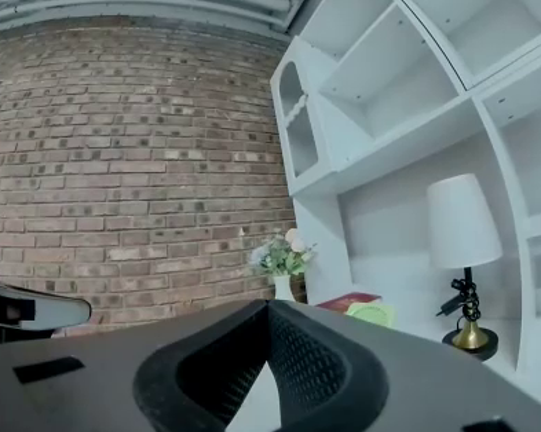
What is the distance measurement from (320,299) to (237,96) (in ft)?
3.561

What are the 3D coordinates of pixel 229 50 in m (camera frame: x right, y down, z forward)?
(-0.259, -1.041, 1.073)

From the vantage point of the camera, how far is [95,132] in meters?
0.708

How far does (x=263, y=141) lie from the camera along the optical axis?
40.76 inches

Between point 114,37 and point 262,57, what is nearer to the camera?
point 114,37

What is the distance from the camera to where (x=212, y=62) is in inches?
39.66

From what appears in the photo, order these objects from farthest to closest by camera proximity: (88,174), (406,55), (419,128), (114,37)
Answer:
(114,37)
(88,174)
(406,55)
(419,128)

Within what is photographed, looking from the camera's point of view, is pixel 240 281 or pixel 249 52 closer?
pixel 240 281

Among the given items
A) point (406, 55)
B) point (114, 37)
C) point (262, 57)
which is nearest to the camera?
point (406, 55)

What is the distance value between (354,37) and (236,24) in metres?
0.978

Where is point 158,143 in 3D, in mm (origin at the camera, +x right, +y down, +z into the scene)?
(-493, -314, 820)

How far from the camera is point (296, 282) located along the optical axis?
0.942 metres

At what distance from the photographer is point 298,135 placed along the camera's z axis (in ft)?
2.642

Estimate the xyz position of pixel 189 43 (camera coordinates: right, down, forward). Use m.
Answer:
(-0.490, -1.035, 0.970)

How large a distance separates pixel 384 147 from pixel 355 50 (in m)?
0.320

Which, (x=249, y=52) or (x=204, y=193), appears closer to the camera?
(x=204, y=193)

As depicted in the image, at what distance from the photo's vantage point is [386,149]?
0.481 m

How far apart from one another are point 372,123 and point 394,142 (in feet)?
1.181

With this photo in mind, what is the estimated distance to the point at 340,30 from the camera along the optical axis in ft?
2.178

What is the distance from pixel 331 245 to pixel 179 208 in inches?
26.16

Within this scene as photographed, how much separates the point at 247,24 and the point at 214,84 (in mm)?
738

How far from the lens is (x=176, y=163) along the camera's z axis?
0.840m

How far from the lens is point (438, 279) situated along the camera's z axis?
0.595 meters
